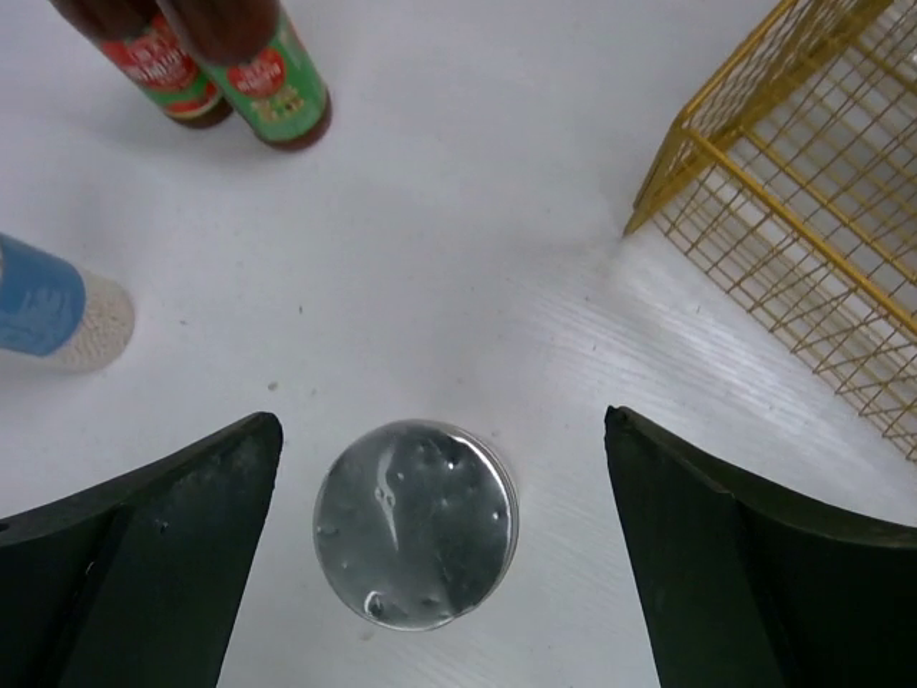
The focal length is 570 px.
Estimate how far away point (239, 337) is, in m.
0.330
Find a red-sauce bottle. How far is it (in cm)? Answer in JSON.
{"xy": [244, 42], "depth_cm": 26.2}
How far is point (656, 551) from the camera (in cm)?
11.1
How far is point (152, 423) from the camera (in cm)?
32.6
